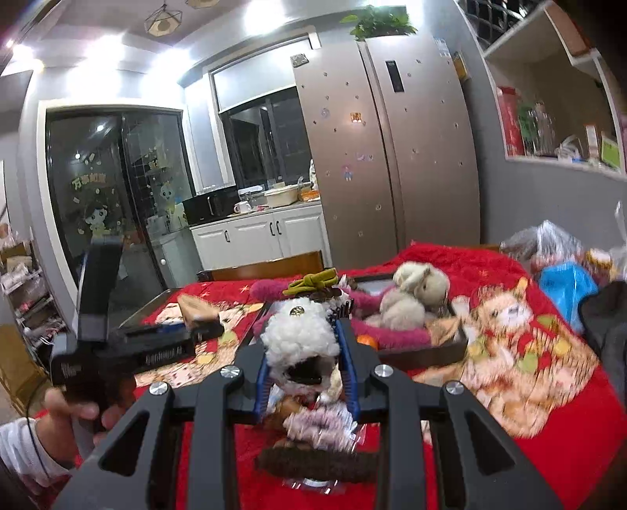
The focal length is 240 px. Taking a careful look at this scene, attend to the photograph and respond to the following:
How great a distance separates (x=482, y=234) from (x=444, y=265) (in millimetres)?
988

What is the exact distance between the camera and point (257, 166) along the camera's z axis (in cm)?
220.9

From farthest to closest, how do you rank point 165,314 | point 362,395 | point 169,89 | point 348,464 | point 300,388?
point 169,89 > point 165,314 > point 348,464 > point 300,388 > point 362,395

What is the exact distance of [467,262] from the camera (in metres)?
0.455

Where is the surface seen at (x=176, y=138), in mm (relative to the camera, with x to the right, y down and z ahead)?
(-1371, -1297, 2010)

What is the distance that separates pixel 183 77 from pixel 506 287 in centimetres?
300.0

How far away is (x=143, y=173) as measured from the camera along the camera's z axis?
1655mm

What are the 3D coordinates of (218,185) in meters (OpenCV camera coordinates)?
(-0.905, -0.785, 2.261)

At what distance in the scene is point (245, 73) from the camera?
176.2cm

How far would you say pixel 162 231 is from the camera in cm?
192.4

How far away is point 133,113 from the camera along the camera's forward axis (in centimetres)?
141.4

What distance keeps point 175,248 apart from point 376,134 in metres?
1.978

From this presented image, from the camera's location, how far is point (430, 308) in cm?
32.6

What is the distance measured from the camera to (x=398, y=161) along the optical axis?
3.555ft

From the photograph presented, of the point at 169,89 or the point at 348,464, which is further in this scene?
the point at 169,89

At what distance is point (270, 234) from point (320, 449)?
1.799 m

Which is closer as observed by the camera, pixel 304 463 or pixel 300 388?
pixel 300 388

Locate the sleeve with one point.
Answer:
[24,443]
